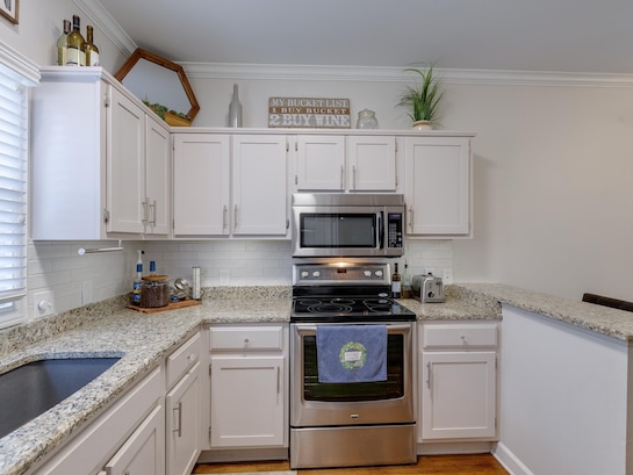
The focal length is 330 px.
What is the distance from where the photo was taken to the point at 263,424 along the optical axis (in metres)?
2.01

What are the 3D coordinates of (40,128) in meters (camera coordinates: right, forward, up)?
(-1.23, 1.48, 0.49)

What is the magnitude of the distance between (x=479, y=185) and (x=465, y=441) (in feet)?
6.24

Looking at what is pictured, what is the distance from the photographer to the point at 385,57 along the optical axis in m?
2.49

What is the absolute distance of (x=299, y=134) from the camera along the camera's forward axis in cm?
233

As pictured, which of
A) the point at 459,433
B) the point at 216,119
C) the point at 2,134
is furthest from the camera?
the point at 216,119

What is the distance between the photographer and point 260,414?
2012 mm

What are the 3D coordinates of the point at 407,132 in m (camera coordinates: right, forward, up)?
(0.66, 2.36, 0.76)

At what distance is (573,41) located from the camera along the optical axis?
226 cm

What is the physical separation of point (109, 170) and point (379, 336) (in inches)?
66.6

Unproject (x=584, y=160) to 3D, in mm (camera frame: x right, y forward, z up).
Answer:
(2262, 2731, 645)

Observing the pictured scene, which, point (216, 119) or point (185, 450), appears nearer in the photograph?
point (185, 450)

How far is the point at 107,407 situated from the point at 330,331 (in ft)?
3.94

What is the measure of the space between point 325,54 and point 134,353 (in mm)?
2295

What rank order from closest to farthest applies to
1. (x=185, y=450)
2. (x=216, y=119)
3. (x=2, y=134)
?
(x=2, y=134) < (x=185, y=450) < (x=216, y=119)

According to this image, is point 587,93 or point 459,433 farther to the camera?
point 587,93

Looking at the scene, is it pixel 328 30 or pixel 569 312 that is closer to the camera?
pixel 569 312

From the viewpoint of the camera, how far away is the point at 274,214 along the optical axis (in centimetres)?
234

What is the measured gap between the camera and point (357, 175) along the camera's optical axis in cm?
236

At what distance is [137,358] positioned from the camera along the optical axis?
1.27 meters

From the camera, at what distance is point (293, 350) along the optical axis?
2.00 metres

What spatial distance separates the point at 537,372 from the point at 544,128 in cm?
203

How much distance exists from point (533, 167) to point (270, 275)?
2.36 metres
